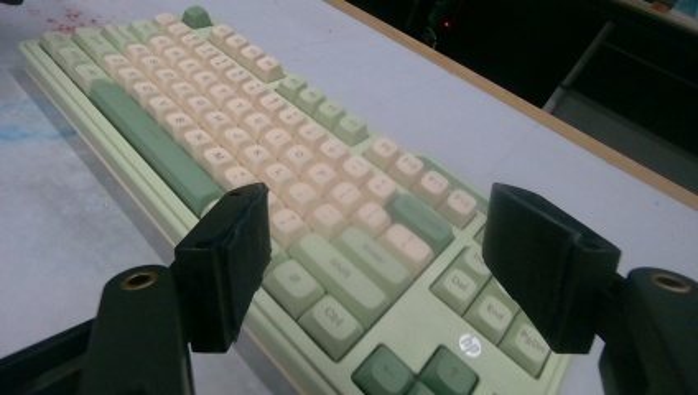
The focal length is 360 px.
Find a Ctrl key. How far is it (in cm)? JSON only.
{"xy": [330, 325], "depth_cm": 14.3}
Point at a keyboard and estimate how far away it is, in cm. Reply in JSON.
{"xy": [384, 316], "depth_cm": 15.7}
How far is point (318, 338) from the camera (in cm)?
14.4
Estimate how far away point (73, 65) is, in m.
0.224
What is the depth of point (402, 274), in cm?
16.7
